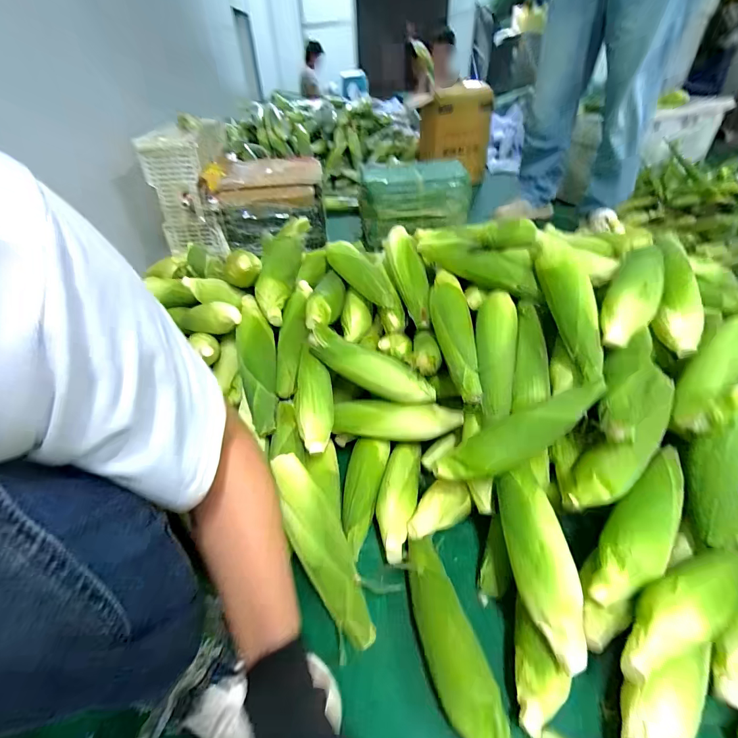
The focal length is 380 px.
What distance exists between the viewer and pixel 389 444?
26.40 inches

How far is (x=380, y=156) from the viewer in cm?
204.1

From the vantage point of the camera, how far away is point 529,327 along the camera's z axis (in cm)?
61.6

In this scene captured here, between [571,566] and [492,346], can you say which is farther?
[492,346]

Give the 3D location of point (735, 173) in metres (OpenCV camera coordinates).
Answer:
(1.417, -0.753, 1.467)

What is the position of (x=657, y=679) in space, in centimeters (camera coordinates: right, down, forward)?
(31.0, 33.3, 40.9)

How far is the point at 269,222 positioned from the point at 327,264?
0.491 m

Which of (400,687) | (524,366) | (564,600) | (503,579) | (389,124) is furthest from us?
(389,124)

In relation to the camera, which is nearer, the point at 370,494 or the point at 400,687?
the point at 400,687

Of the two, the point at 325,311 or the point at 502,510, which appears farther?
the point at 325,311

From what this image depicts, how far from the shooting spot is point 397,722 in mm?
436

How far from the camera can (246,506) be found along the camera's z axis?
311mm

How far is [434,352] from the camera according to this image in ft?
1.933

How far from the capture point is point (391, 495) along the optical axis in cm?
59.8

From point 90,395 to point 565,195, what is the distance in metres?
1.864

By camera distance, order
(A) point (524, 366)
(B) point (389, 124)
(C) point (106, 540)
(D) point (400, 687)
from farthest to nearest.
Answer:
(B) point (389, 124) > (A) point (524, 366) > (D) point (400, 687) > (C) point (106, 540)

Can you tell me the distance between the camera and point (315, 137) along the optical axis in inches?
82.72

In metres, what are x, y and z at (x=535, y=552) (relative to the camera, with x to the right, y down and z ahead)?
(0.204, 0.225, 0.465)

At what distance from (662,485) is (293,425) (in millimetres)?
534

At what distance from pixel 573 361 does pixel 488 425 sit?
0.159m

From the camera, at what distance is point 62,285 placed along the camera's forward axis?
0.143m

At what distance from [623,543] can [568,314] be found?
0.307 meters

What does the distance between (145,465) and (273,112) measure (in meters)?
2.520
